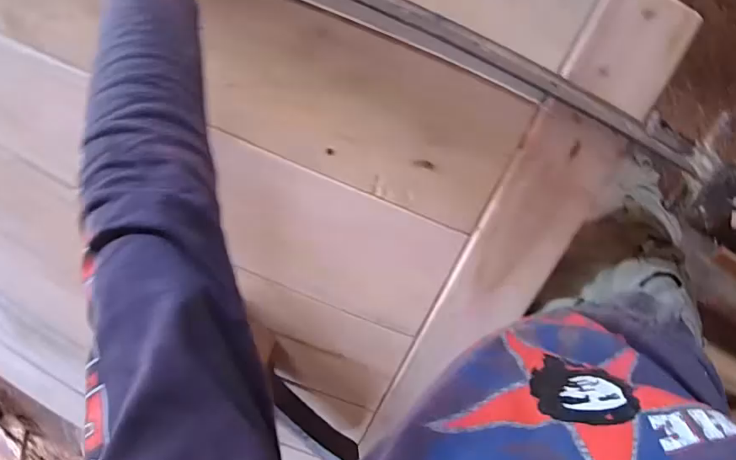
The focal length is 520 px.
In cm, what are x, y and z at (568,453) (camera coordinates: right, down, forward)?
(10.5, 12.5, 25.1)

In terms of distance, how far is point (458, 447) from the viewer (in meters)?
0.271

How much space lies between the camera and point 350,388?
654 mm

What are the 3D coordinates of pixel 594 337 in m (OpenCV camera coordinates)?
(0.184, 0.091, 0.391)

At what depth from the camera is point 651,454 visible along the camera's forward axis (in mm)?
229

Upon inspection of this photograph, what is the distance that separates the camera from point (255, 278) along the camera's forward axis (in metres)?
0.601

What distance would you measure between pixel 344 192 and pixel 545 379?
0.926 feet

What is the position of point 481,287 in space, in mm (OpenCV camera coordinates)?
(123, 63, 553)

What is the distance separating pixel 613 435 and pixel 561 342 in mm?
139

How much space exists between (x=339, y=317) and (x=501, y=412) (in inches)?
13.01

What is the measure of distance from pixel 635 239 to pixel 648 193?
6.19 inches

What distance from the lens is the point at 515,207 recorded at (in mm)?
501

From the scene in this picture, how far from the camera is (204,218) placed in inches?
11.12

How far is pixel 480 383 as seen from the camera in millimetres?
333

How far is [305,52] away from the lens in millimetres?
470

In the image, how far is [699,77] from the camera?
42.01 inches

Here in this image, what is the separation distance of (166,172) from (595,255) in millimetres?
483
